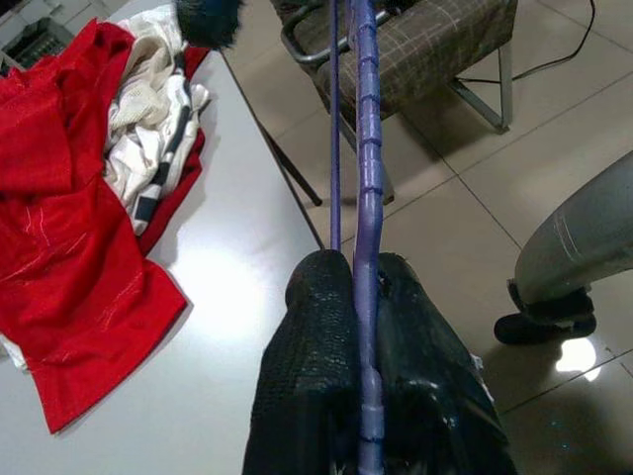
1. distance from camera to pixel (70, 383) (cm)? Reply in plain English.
The camera is separated from pixel (70, 383) by 32.0 cm.
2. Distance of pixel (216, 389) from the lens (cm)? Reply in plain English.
The depth of pixel (216, 389) is 27.5 cm.
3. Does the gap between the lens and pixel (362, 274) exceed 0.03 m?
yep
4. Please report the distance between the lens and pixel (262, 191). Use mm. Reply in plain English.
Measured from the camera, pixel (262, 191) is 344 mm away.
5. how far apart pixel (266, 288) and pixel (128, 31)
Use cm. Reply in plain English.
The estimated distance from pixel (128, 31) to pixel (266, 288) is 43.0 cm.
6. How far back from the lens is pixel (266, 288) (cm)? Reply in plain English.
Pixel (266, 288) sits 29.6 cm from the camera.
